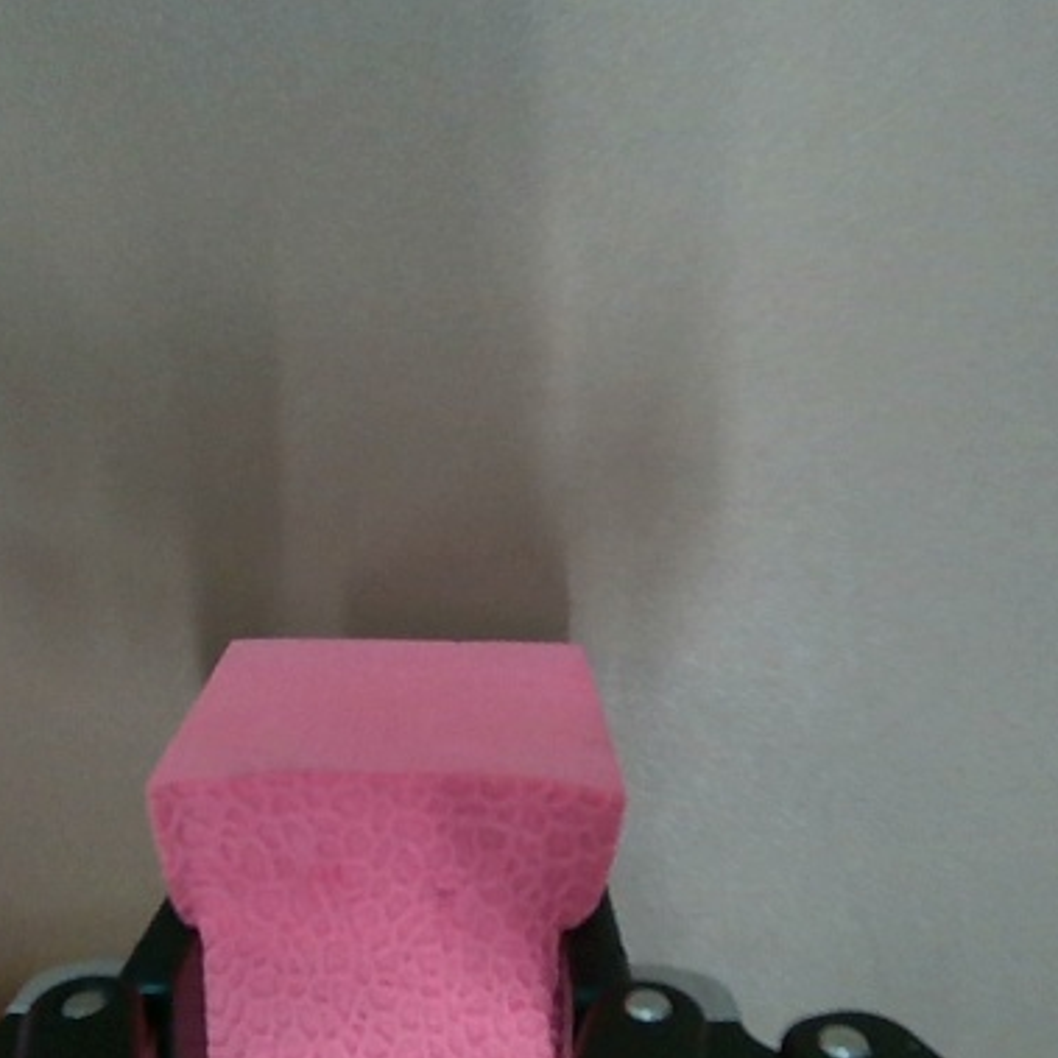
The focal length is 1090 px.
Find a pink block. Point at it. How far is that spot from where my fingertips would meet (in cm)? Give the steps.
Where the fingertips would meet: at (393, 954), depth ≈ 16.4 cm
Pink block: at (386, 813), depth ≈ 12.8 cm
Ahead = object depth − fingertip depth = 12.8 − 16.4 = -3.6 cm
Right of the fingertips ≈ 0.2 cm
Down from the fingertips ≈ -3.1 cm
Straight-line distance = √(ahead² + right² + down²) = √((-3.6)² + 0.2² + (-3.1)²) = 4.8 cm
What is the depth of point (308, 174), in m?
0.179
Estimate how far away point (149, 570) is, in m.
0.196
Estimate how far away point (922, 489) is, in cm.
18.3
